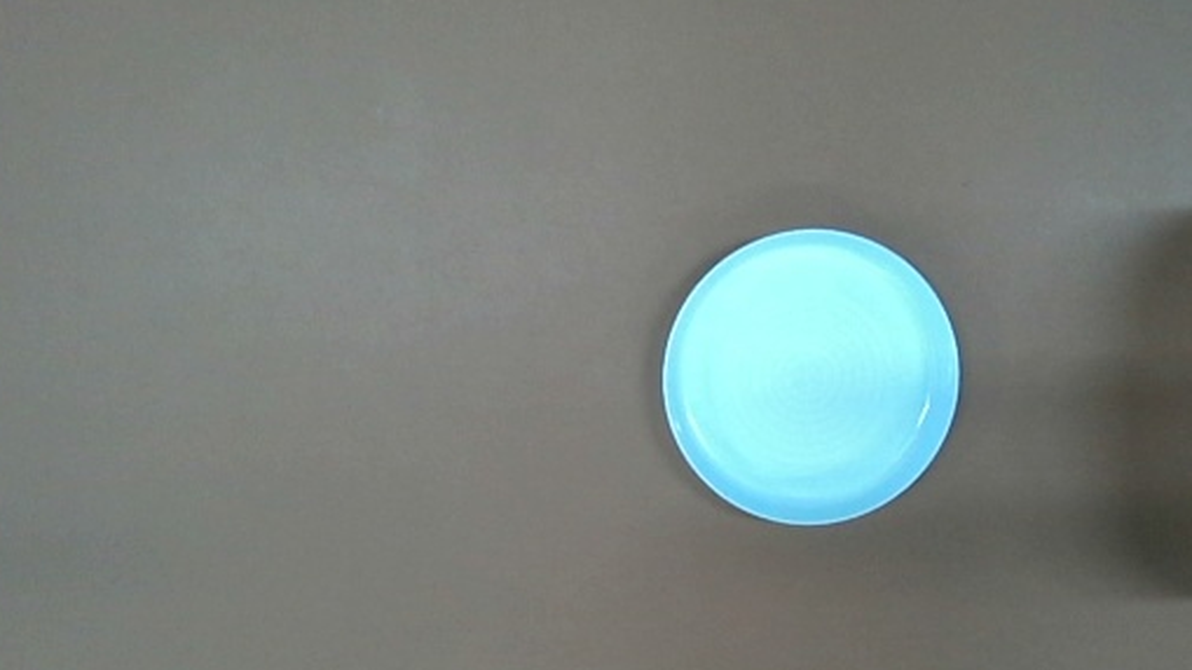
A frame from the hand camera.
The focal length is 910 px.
**Grasp planning: width of the blue plate? No need to be exact.**
186 mm

**Depth reading at the blue plate? No need to be exact.**
582 mm

